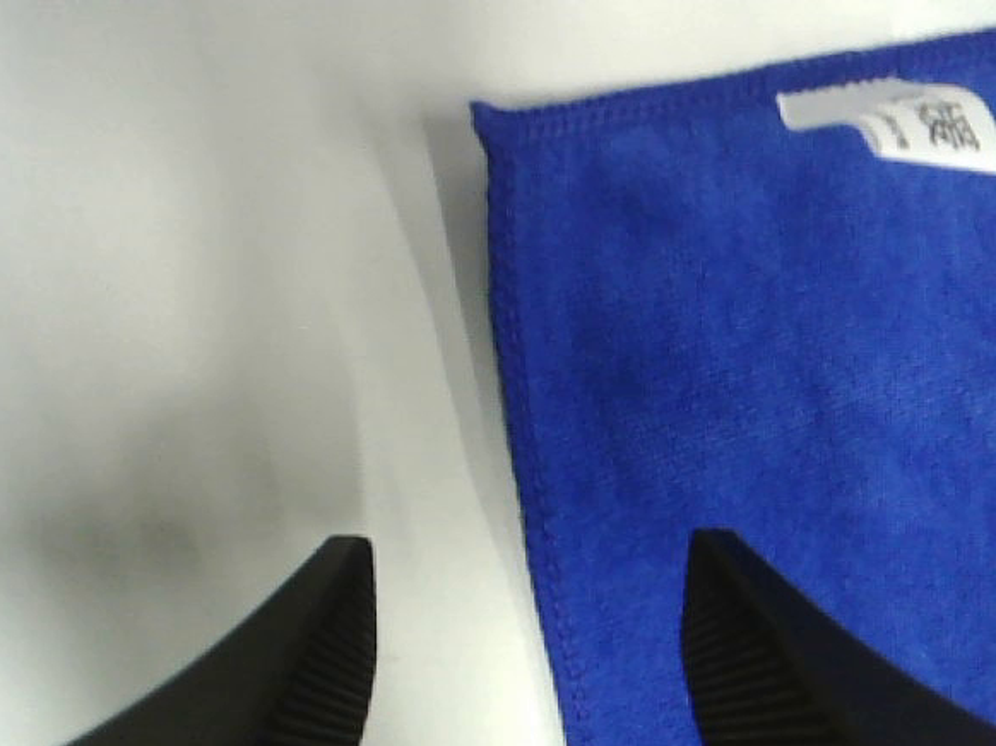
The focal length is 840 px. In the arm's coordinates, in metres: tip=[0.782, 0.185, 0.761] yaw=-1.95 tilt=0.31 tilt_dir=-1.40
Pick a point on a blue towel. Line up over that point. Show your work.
Blue towel: pixel (776, 334)
Going straight down, the gripper lands at: (471, 508)
Offset right in the image ≈ 0.060 m
Offset up in the image ≈ 0.030 m
Image right, in the arm's axes = (cos(yaw), sin(yaw)) = (cos(-1.95), sin(-1.95)) = (-0.370, -0.929)
Image up, in the arm's axes = (-sin(yaw), cos(yaw)) = (0.929, -0.370)
Move = offset right · image right + offset up · image up = 0.060 · (-0.370, -0.929) + 0.030 · (0.929, -0.370) = (0.006, -0.067) m
New position = tip + move = (0.782, 0.185) + (0.006, -0.067) = (0.788, 0.118) m
Length of the move = √(0.006² + (-0.067)²) = 0.067 m
Lined up before moving (within 0.02 m)? 0.067 ≥ 0.02, so no
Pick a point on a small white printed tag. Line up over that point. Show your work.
Small white printed tag: pixel (931, 124)
Going straight down, the gripper lands at: (471, 508)
Offset right in the image ≈ 0.087 m
Offset up in the image ≈ 0.070 m
Image right, in the arm's axes = (cos(yaw), sin(yaw)) = (cos(-1.95), sin(-1.95)) = (-0.370, -0.929)
Image up, in the arm's axes = (-sin(yaw), cos(yaw)) = (0.929, -0.370)
Move = offset right · image right + offset up · image up = 0.087 · (-0.370, -0.929) + 0.070 · (0.929, -0.370) = (0.033, -0.107) m
New position = tip + move = (0.782, 0.185) + (0.033, -0.107) = (0.815, 0.078) m
Length of the move = √(0.033² + (-0.107)²) = 0.112 m
Lined up before moving (within 0.02 m)? 0.112 ≥ 0.02, so no
